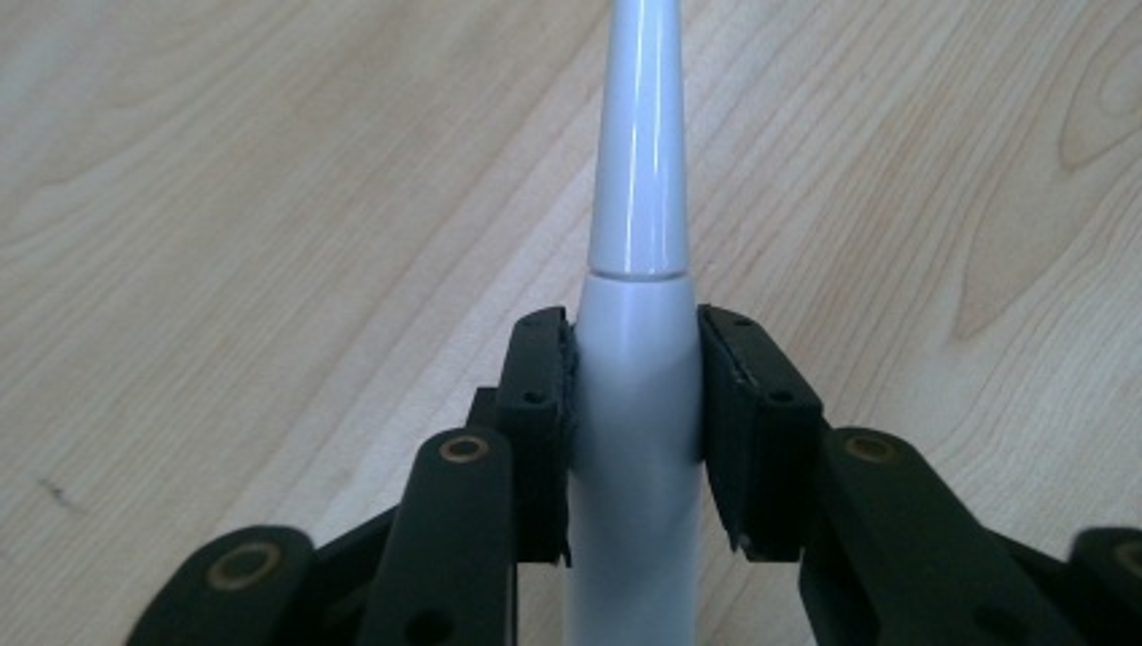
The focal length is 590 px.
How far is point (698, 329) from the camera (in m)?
0.099
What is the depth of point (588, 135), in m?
0.167
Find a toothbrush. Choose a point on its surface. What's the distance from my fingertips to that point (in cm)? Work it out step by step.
Where the fingertips would meet: at (621, 362), depth ≈ 11.4 cm
Toothbrush: at (636, 467), depth ≈ 9.2 cm
Ahead = object depth - fingertip depth = 9.2 - 11.4 = -2.2 cm
Right of the fingertips ≈ 0.1 cm
Down from the fingertips ≈ 1.5 cm
Distance = sqrt(ahead^2 + right^2 + down^2) = sqrt((-2.2)^2 + 0.1^2 + 1.5^2) = 2.7 cm
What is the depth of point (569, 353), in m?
0.096
